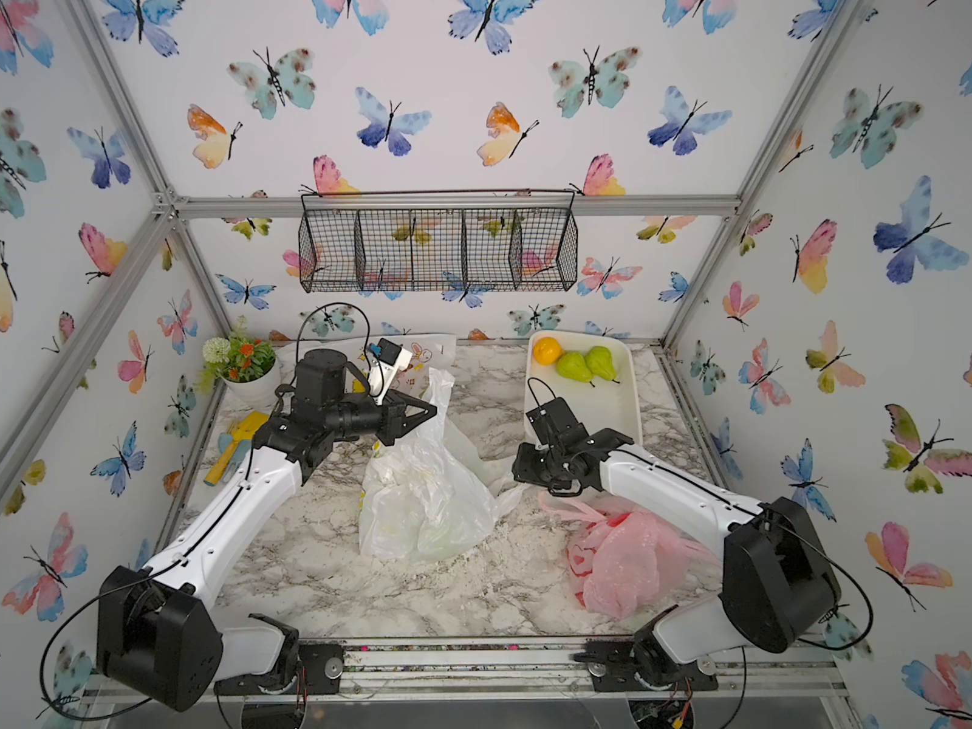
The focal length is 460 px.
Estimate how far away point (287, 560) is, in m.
0.874
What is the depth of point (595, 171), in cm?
92.5
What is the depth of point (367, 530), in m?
0.853
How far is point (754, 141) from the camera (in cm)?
87.7
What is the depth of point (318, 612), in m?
0.816
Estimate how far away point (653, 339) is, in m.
1.280
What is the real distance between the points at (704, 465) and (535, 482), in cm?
48.6
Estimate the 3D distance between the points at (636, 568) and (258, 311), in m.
1.021
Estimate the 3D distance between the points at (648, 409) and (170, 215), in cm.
114.4
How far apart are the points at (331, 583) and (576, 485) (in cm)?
53.2
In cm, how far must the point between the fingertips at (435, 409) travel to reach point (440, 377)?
6.4
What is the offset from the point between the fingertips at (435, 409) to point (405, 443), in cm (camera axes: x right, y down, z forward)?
-5.0, 5.9, 2.7
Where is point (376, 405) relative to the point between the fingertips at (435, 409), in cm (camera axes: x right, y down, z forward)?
-8.7, -0.8, -6.4
